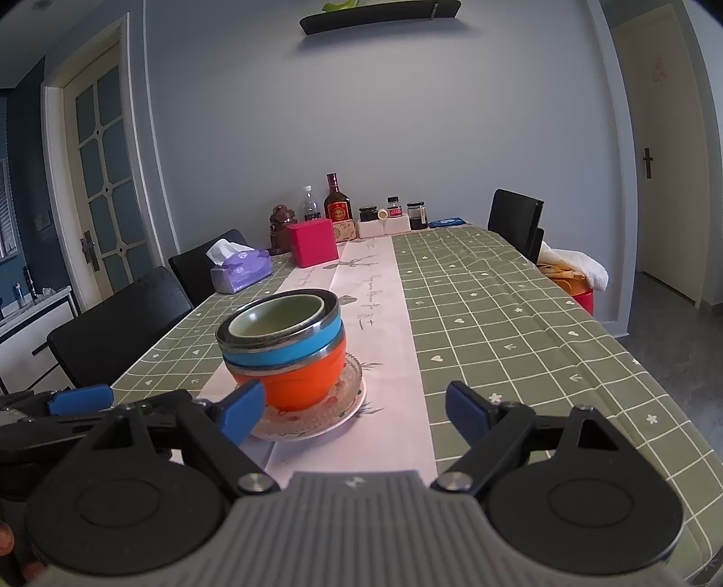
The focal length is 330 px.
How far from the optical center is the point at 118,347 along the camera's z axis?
549 millimetres

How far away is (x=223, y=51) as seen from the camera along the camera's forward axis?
1.042m

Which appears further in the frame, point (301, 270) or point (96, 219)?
point (96, 219)

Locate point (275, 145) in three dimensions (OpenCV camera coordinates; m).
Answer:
(-0.315, -0.620, 1.197)

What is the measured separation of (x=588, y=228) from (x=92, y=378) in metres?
1.728

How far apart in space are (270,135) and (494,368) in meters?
1.205

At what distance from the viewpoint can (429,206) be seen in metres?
1.241

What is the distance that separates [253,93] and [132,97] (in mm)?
654

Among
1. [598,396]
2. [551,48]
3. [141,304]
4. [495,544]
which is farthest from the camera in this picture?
[551,48]

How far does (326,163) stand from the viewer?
1210 mm

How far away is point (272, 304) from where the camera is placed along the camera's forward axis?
1.180ft

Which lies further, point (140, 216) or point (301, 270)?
point (140, 216)

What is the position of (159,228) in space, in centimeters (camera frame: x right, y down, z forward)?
(-91.0, -35.0, 135.3)

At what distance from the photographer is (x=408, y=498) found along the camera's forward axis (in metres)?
0.052

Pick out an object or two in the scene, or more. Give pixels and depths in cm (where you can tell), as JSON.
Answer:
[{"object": "orange bowl", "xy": [307, 379], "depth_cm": 29.5}, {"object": "clear glass plate", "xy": [348, 398]}, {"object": "green bowl", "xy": [275, 318], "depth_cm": 34.6}, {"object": "blue bowl", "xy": [284, 350], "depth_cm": 27.8}]

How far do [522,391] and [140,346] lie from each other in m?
0.693

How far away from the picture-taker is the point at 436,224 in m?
1.204

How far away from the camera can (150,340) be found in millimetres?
645
